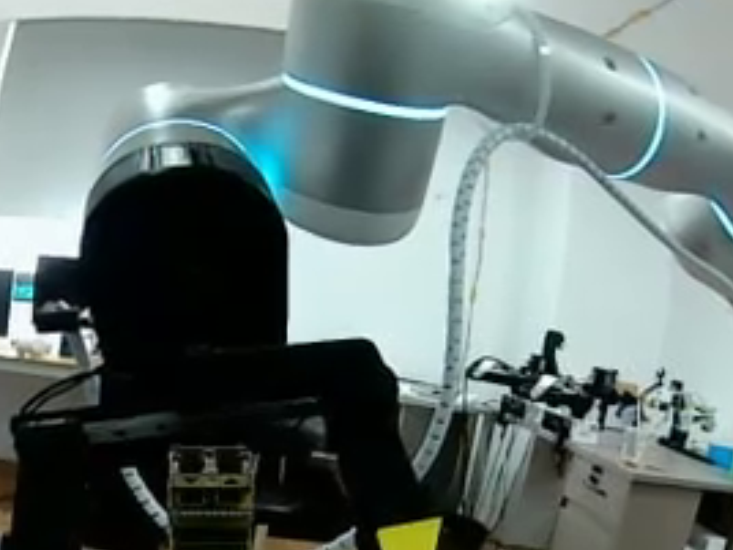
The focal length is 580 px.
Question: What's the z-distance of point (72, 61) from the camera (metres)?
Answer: about 2.77 metres

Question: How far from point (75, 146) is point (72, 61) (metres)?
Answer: about 0.53 metres

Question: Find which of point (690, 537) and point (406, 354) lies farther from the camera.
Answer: point (406, 354)

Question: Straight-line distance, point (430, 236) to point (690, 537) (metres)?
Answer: about 1.90 metres

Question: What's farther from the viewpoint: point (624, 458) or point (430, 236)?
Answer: point (430, 236)

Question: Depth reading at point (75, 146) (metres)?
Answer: about 2.75 metres

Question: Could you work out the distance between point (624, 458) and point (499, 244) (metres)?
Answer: about 1.56 metres

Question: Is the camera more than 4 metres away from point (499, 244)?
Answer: no

